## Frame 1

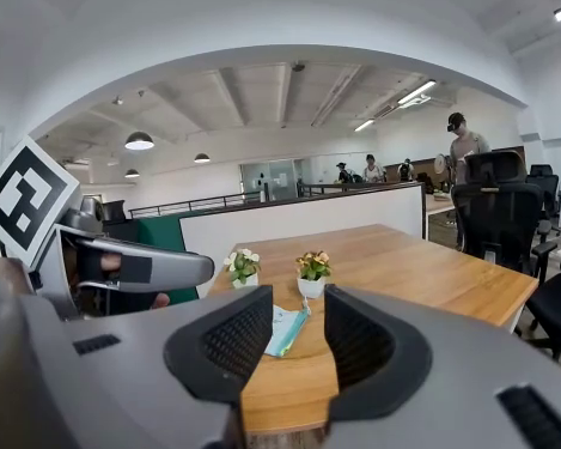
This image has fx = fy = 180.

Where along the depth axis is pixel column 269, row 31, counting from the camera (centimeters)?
89cm

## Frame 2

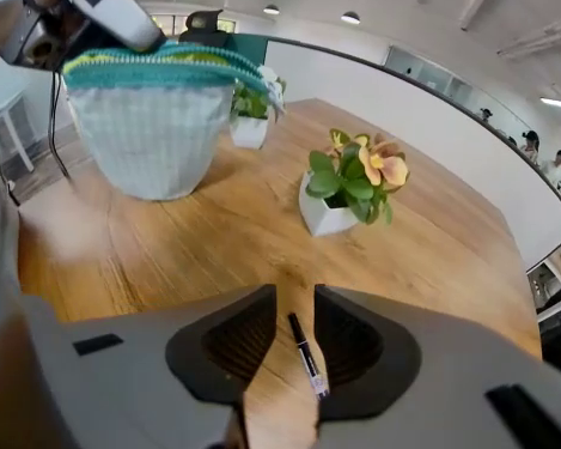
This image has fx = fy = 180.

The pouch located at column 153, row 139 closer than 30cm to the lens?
Yep

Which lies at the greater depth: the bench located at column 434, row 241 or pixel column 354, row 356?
The bench located at column 434, row 241

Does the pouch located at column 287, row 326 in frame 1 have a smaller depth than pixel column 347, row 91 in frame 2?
Yep

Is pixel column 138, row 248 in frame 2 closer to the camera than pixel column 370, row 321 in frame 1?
Nope

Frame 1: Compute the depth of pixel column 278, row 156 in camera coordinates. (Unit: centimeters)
511cm

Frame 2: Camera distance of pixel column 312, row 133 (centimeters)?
43cm

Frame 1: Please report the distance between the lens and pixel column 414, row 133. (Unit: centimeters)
380cm

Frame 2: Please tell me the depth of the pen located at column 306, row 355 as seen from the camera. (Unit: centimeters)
15cm

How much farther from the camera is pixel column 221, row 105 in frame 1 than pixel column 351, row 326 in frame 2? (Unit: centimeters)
383cm

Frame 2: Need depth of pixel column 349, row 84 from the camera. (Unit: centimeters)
57cm

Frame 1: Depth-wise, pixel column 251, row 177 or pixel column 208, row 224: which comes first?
Pixel column 208, row 224

